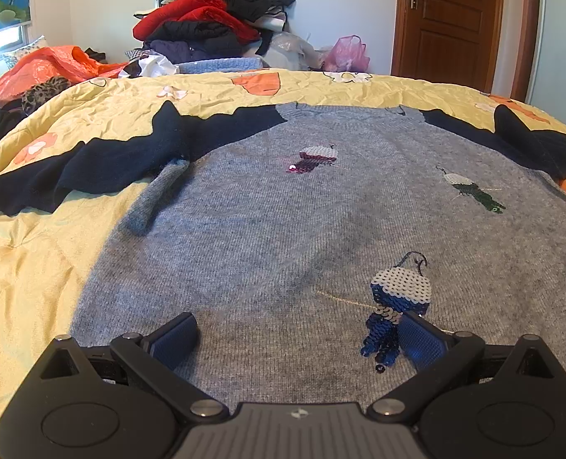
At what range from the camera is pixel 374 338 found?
0.13 meters

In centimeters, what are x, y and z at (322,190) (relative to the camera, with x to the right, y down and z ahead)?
(2.9, -2.9, 23.0)

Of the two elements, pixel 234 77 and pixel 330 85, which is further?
pixel 234 77

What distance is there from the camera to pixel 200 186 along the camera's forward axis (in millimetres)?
241

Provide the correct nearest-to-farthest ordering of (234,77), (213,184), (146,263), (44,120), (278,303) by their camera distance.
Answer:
1. (278,303)
2. (146,263)
3. (213,184)
4. (44,120)
5. (234,77)

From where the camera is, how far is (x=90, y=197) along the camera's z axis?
0.779 ft

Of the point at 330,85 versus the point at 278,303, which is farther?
the point at 330,85

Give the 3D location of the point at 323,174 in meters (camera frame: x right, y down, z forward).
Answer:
(0.033, -0.045, 0.251)

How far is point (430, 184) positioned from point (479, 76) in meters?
2.53

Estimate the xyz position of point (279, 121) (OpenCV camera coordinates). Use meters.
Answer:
(-0.005, -0.129, 0.357)

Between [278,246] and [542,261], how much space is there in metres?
0.19

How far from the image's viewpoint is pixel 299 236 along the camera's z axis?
7.47 inches

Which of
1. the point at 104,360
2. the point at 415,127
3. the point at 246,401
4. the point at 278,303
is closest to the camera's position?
the point at 104,360

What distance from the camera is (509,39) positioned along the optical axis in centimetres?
157.0

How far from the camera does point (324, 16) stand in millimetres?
1835

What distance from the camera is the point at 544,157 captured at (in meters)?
0.26

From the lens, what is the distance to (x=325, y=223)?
7.84 inches

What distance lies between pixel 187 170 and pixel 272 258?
13.5 cm

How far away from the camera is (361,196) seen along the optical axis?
0.22 meters

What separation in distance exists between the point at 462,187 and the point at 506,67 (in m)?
2.50

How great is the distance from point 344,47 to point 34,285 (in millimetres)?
2048

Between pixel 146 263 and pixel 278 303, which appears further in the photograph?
pixel 146 263

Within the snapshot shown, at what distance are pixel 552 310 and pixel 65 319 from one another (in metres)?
0.29
